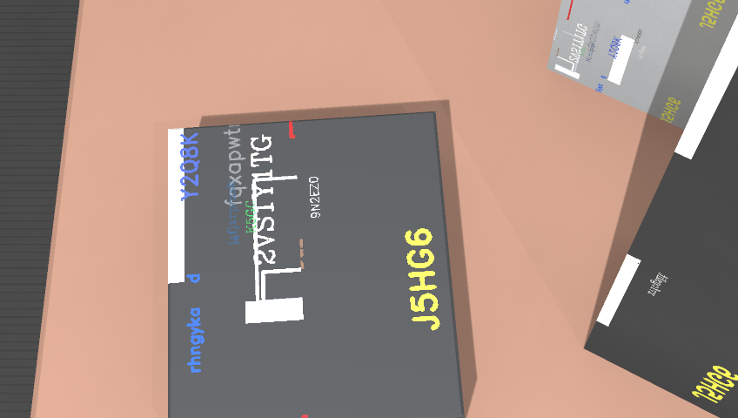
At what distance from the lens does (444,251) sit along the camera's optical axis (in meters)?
0.320

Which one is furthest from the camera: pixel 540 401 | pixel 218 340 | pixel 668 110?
pixel 668 110

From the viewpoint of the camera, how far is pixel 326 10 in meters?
0.384

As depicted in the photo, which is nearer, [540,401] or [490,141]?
[540,401]

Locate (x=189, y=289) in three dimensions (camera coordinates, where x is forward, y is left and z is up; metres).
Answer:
(0.317, 0.046, -0.020)

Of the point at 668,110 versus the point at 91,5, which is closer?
the point at 668,110

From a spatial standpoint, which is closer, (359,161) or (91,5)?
(359,161)

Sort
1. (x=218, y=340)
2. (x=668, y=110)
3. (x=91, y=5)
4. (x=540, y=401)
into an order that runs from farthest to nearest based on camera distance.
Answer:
(x=91, y=5), (x=668, y=110), (x=540, y=401), (x=218, y=340)

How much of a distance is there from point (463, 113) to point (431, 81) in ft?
0.047

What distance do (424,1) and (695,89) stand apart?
0.089 metres

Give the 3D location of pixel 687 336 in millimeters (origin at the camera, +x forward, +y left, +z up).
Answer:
(295, -76, -30)

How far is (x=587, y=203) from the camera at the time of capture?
356 mm

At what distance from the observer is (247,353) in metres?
0.310

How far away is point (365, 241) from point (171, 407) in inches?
2.53

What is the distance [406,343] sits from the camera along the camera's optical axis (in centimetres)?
31.0

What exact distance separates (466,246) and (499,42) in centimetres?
6.7

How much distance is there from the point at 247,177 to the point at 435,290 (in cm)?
5.9

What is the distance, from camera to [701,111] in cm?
21.1

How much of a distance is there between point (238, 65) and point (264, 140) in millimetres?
51

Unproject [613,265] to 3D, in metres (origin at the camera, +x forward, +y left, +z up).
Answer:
(0.348, -0.069, -0.016)

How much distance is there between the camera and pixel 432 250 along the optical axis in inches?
12.59

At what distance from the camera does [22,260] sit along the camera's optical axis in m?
1.233

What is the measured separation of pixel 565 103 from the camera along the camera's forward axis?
14.53 inches
